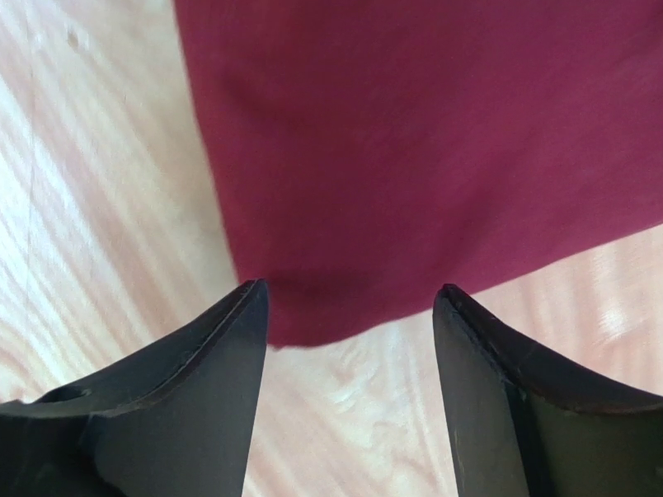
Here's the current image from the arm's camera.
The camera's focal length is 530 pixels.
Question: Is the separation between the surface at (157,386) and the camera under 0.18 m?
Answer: yes

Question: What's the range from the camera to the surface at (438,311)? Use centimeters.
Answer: 14.1 cm

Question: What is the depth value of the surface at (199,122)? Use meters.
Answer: 0.157 m

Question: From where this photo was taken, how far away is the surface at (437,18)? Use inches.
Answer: 6.0 in

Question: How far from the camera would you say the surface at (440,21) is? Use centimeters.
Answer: 15.3 cm

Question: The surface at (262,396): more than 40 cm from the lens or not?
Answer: no

